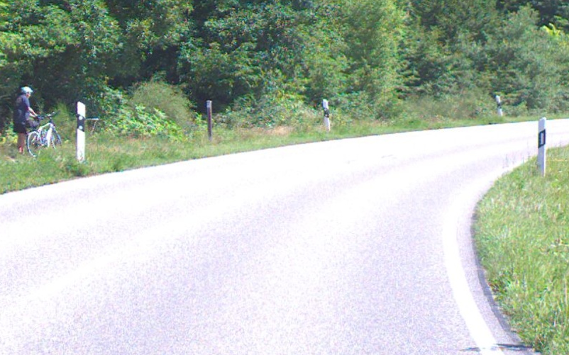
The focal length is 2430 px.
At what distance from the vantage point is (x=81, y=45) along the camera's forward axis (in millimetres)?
64487

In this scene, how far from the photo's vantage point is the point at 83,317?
1542cm

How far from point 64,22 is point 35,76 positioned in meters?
1.70

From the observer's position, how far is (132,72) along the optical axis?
71.1 metres

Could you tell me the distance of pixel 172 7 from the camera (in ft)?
227

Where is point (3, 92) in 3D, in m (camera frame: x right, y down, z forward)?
(-7.73, -2.32, 66.61)

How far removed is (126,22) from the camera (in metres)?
66.2

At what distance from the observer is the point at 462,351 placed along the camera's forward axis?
14055 mm

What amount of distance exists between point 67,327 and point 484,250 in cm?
798

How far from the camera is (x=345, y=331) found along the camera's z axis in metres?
15.0

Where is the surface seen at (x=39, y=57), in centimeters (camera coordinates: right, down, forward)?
(-658, -323, 6513)

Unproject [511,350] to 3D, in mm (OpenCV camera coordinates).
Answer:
(1312, 998, 14165)

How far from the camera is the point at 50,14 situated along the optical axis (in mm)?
66682

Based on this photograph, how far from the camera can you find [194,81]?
75945 millimetres
